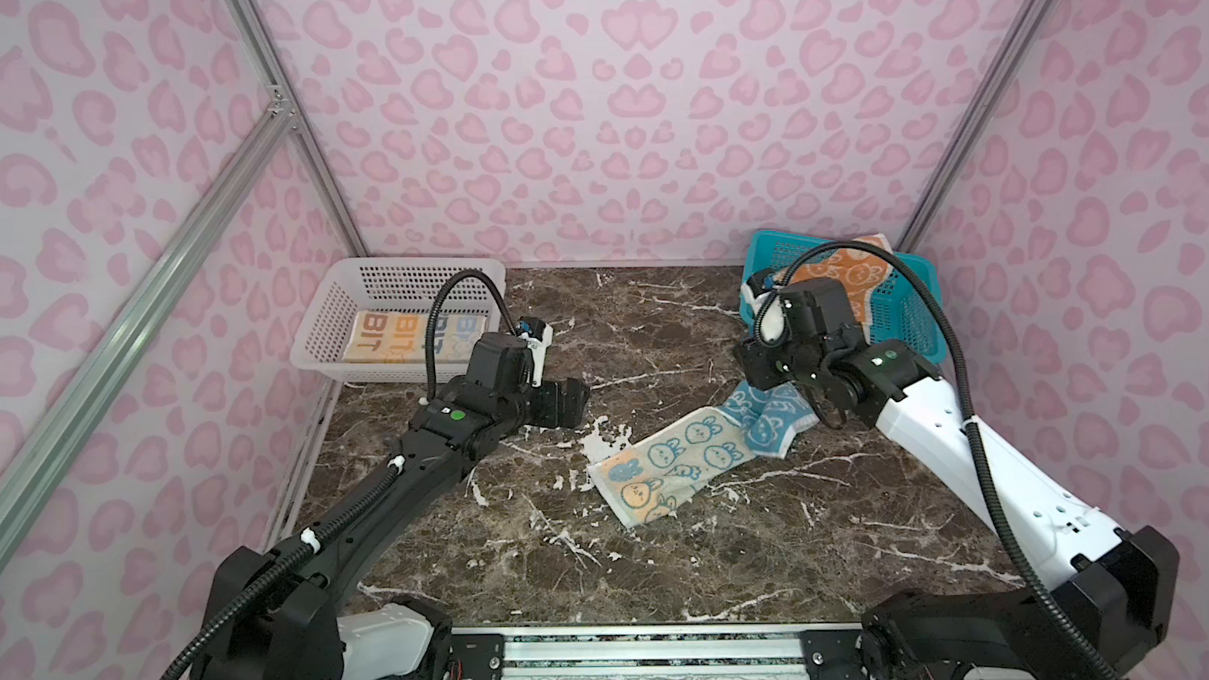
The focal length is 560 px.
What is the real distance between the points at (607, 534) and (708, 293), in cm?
54.0
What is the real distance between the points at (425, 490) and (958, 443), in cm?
48.5
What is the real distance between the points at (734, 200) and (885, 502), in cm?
61.7
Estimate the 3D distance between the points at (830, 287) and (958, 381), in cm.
14.7
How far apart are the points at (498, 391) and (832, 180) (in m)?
0.818
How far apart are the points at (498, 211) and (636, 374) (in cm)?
44.5
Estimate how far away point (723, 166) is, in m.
1.084
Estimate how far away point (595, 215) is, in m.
1.172
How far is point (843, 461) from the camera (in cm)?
94.0
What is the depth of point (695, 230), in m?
1.206
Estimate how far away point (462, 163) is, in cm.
107.7
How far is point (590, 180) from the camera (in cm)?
110.4
